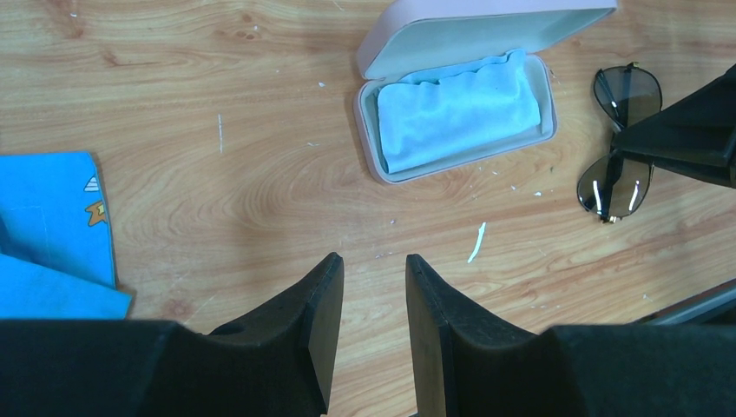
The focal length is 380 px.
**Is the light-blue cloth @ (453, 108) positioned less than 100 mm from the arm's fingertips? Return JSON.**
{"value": false}

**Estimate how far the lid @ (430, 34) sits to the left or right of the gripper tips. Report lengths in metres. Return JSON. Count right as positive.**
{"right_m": 0.030}

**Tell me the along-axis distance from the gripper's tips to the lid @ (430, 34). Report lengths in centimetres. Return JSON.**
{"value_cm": 13.0}

